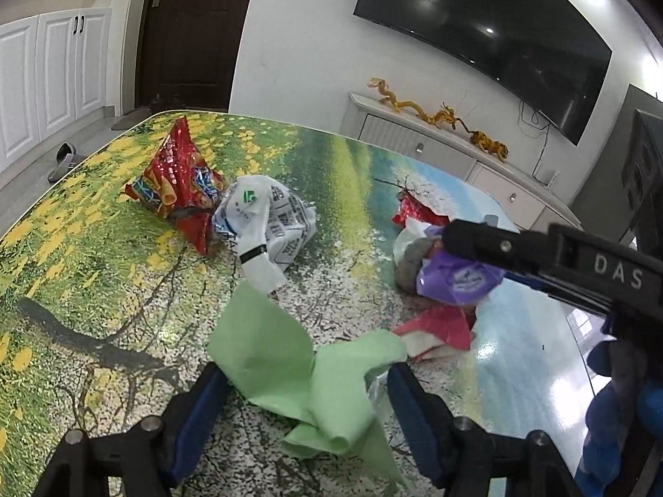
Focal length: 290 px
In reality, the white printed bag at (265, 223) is 59 mm wide.
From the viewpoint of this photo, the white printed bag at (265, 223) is 156 mm away.
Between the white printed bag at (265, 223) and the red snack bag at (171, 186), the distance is 65 mm.
